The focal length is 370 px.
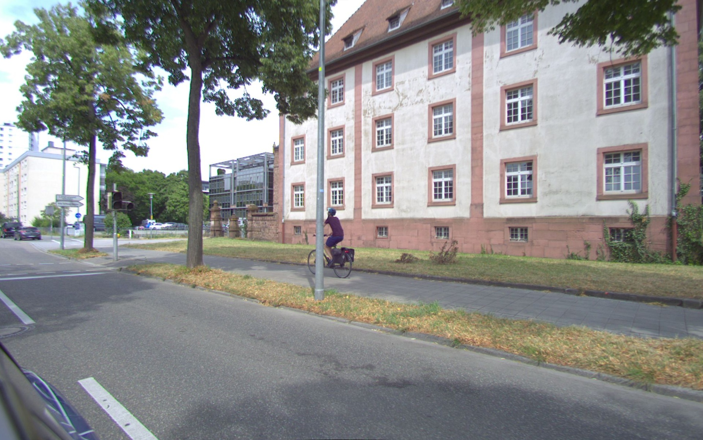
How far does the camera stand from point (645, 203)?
1355 centimetres

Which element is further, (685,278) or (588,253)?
(588,253)

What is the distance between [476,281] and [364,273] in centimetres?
304

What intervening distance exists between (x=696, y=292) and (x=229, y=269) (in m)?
11.1

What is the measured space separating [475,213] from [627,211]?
19.2 feet

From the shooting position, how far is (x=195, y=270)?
34.7 ft

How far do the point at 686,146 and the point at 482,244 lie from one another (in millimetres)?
8007

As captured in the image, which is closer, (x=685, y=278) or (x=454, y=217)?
(x=685, y=278)

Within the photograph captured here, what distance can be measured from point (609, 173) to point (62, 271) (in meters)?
20.4

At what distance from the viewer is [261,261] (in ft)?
45.9

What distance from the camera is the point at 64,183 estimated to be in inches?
3064

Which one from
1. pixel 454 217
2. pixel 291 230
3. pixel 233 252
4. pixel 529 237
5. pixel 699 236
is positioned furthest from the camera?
pixel 291 230

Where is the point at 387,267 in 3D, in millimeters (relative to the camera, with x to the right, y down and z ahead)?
(1211, 1379, 10575)

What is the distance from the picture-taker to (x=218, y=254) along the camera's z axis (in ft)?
54.8

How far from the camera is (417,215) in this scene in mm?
19827

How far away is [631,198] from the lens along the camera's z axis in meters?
13.8

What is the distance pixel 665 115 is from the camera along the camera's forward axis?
43.4ft

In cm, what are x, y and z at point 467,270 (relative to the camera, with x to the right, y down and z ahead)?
(329, 134, 990)

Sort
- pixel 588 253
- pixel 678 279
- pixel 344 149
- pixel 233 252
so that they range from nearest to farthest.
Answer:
pixel 678 279 < pixel 588 253 < pixel 233 252 < pixel 344 149

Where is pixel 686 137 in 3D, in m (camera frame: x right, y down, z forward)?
(11.95, -2.77, 12.83)

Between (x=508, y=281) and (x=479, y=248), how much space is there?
9.67 m

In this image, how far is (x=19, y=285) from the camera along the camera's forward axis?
29.8 feet

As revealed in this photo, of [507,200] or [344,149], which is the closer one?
[507,200]
